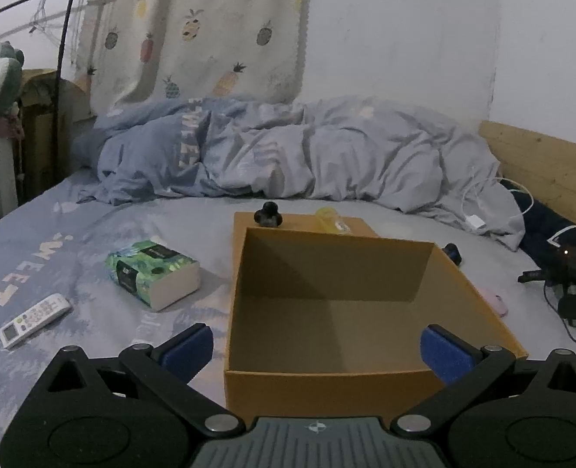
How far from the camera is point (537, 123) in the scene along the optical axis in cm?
104.5

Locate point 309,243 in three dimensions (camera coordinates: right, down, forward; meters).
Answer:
(0.029, 0.013, 0.436)

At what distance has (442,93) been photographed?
1352 millimetres

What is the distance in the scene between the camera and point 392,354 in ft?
1.263

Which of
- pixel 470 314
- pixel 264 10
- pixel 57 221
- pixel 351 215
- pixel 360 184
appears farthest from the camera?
pixel 264 10

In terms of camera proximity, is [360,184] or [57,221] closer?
[57,221]

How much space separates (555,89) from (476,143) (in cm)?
46.9

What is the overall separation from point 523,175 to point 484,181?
30.8 centimetres

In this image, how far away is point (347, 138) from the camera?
103.4 centimetres

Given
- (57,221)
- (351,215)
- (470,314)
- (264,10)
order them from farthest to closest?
(264,10) > (351,215) > (57,221) > (470,314)

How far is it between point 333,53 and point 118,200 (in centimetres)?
107.9

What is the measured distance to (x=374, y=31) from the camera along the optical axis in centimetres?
123.8

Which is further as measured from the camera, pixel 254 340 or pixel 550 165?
pixel 550 165

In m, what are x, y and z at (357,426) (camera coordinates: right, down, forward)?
(0.013, 0.039, 0.056)

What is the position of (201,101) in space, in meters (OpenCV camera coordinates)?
(-0.364, -0.543, 1.221)

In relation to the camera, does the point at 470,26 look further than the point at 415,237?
Yes

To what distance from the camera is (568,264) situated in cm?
46.8

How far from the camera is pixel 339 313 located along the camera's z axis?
0.455 m

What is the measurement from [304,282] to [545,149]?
120.5 cm

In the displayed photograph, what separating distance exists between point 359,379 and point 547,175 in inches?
50.22

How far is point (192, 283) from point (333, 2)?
1.371 metres

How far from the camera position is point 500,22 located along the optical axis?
117.9 cm

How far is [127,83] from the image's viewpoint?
122.7 centimetres
